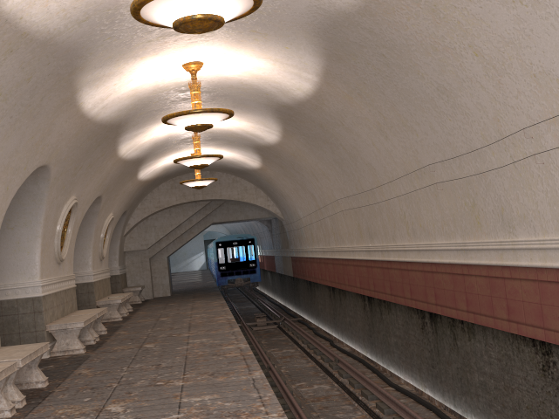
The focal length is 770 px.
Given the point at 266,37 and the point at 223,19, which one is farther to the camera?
the point at 266,37

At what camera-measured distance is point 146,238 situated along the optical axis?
25520 mm

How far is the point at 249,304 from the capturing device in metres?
35.1

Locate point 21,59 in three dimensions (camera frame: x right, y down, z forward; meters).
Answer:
(-2.46, -1.42, 7.19)

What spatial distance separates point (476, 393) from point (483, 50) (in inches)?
183

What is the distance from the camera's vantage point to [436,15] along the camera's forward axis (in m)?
6.66

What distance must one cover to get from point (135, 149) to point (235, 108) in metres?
2.96

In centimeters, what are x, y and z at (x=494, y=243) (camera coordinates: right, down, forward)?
(219, 34, 809)

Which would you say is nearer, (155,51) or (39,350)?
(39,350)

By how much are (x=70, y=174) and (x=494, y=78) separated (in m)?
7.84

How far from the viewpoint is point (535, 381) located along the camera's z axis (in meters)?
7.78

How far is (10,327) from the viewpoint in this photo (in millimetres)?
11942

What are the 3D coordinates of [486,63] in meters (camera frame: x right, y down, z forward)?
(1.74, -1.23, 6.66)

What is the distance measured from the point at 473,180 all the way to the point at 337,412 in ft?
15.8

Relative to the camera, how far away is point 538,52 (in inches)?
231

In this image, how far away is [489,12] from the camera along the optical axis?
6011 millimetres

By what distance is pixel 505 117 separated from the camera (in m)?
6.96

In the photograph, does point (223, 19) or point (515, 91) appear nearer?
point (223, 19)

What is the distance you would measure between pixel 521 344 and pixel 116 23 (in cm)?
529

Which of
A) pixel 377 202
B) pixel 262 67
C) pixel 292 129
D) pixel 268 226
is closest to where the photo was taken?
pixel 262 67

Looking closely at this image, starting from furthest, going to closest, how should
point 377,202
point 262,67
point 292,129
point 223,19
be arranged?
point 292,129, point 377,202, point 262,67, point 223,19

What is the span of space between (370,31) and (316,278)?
1349cm

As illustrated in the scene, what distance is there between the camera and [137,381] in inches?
348
